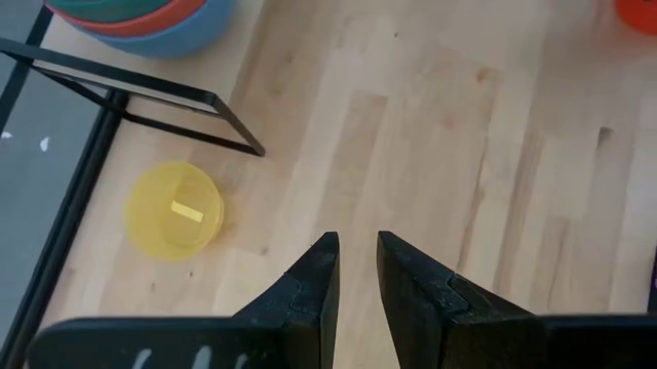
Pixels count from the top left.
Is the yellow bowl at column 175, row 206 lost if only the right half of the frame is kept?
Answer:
yes
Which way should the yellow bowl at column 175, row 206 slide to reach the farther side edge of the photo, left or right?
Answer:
right
